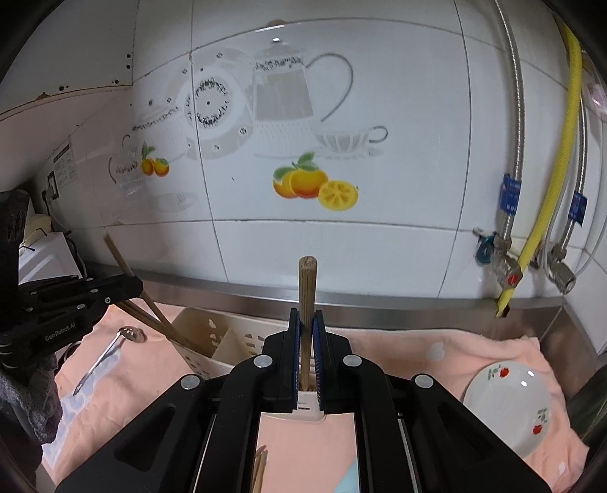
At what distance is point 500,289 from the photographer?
268 mm

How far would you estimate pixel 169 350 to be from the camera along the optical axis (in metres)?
0.369

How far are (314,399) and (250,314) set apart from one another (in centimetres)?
17.6

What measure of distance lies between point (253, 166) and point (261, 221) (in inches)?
2.88

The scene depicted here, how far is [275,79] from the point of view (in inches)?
7.86

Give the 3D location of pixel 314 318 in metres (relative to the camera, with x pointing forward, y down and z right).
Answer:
(0.115, 0.031, 0.006)

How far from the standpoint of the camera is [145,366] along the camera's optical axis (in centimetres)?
33.0

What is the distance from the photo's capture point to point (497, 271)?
20.1cm

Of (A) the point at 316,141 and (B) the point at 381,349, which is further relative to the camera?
(B) the point at 381,349

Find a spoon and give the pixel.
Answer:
(109, 350)

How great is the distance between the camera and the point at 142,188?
0.308 metres

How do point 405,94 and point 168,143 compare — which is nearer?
point 405,94

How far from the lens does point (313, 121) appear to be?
22.0 cm

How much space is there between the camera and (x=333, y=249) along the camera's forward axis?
298 mm

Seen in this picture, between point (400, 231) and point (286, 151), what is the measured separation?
0.163m

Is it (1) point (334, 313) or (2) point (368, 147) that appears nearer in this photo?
(2) point (368, 147)

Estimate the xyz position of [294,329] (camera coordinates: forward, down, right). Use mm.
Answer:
(103, 32, -4)

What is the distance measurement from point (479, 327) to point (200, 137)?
1.603 ft
